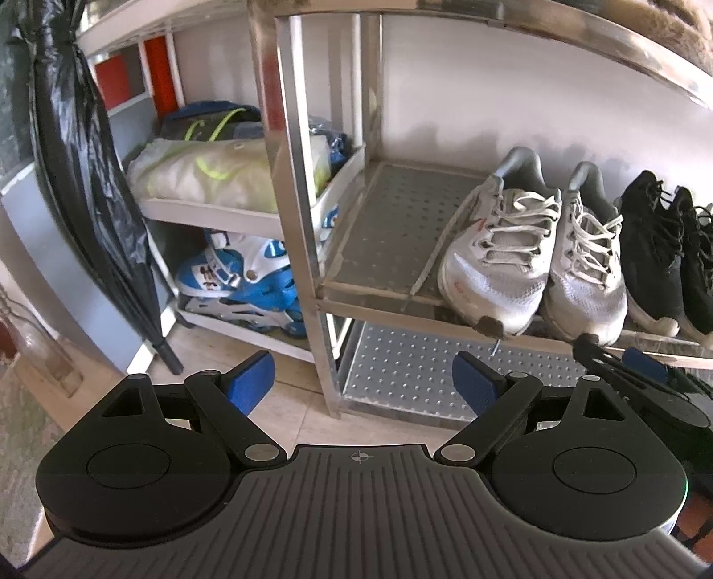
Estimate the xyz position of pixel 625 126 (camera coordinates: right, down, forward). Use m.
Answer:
(0.399, -0.232, 0.345)

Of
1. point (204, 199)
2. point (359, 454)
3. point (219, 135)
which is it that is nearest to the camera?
point (359, 454)

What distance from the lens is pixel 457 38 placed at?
35.4 cm

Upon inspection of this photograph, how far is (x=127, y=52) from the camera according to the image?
36.1cm

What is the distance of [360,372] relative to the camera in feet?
1.787

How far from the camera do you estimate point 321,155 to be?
0.385 metres

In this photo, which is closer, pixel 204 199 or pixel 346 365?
pixel 204 199

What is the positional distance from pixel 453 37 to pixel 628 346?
0.439 meters

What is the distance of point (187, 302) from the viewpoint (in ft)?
1.955

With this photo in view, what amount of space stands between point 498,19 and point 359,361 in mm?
524

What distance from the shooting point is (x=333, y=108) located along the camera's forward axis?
18.15 inches

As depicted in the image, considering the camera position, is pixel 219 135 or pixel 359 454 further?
pixel 219 135

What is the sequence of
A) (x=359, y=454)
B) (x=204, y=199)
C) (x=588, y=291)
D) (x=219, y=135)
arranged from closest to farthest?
(x=359, y=454)
(x=588, y=291)
(x=204, y=199)
(x=219, y=135)

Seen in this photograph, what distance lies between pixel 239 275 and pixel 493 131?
45.4 cm

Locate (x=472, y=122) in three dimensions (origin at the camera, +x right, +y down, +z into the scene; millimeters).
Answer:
(162, -233, 439)

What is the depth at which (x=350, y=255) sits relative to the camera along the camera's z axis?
35.5 cm

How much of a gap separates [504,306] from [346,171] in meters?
0.277

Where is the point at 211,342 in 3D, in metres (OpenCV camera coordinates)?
(-0.329, 0.140, 0.655)

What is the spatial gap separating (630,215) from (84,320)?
0.801 meters

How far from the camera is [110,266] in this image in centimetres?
37.6

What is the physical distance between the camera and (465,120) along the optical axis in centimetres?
44.0

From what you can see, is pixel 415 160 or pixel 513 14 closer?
pixel 513 14

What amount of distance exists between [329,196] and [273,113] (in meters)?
0.198
